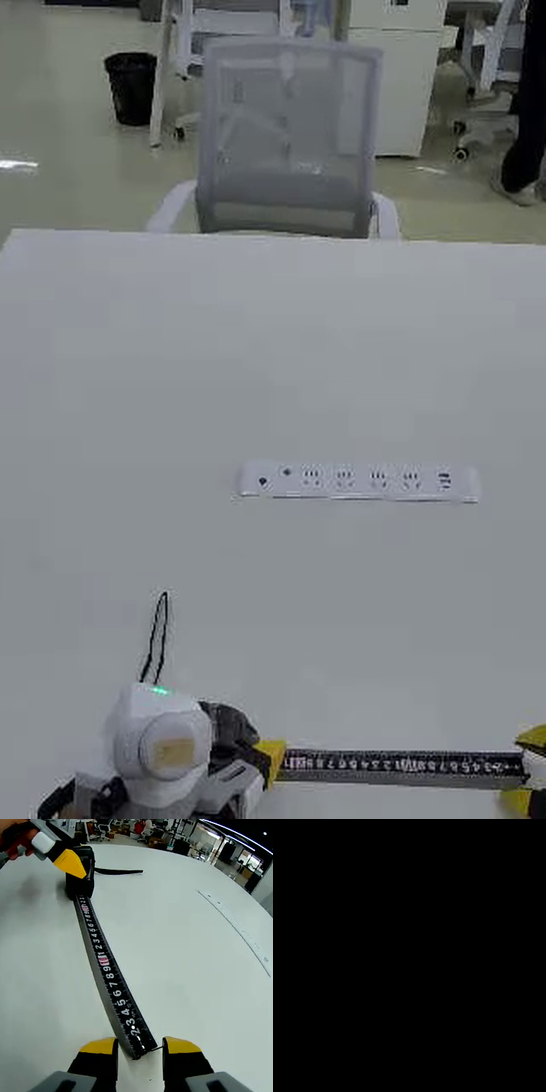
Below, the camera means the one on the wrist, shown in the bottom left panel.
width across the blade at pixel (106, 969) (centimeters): 2.7
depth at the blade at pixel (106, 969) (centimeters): 15.4
